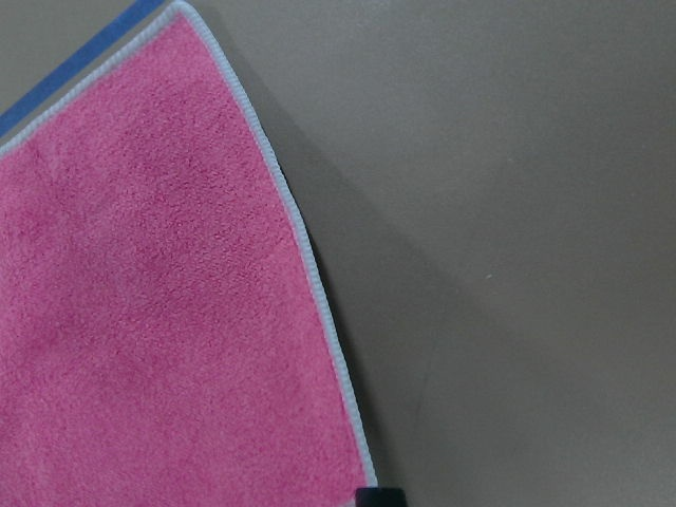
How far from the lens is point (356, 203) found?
226 mm

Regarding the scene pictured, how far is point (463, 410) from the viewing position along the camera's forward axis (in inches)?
8.53

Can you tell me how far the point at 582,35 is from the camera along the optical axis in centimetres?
20.4

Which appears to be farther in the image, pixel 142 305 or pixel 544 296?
pixel 142 305

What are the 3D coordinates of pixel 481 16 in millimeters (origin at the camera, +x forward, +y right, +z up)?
(213, 62, 103)

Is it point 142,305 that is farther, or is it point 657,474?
point 142,305

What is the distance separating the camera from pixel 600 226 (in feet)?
0.669

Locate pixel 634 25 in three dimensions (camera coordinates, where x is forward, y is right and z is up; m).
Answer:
(0.200, 0.122, 0.093)

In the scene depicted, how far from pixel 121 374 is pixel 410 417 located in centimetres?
14.5

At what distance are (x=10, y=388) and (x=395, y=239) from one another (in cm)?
22.3

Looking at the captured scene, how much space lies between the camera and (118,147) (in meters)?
0.250

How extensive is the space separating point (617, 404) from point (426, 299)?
0.294 ft

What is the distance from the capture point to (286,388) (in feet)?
0.749

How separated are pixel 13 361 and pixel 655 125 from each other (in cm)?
33.2

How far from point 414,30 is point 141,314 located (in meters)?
0.189

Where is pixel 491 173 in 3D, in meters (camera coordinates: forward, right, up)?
(0.213, 0.067, 0.034)

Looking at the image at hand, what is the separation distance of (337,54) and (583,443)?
0.667 feet

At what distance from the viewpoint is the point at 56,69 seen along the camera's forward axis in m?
0.258

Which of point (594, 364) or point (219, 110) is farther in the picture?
point (219, 110)

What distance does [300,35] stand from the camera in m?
0.230

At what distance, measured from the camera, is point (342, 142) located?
0.743 feet
